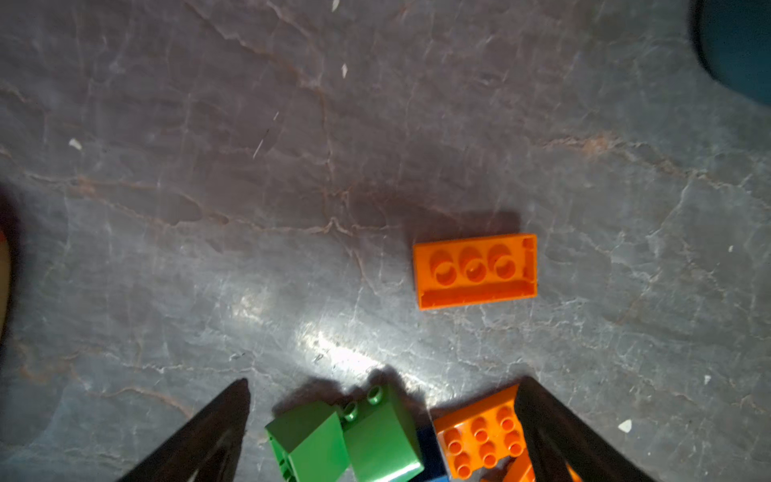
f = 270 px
If you average the pixel positions of the orange brick located at <478, 270> and the green brick located at <306, 432>, is the result to the left or right of the orange brick located at <478, 270>?
=> left
Scanning this photo from top to bottom, which do you reach first, the orange brick located at <478, 270> or the green brick located at <306, 432>?
=> the orange brick
Camera's view: is rightward or leftward the way to push the green brick located at <306, 432> so it ends up touching the orange brick located at <478, 270>?
=> rightward
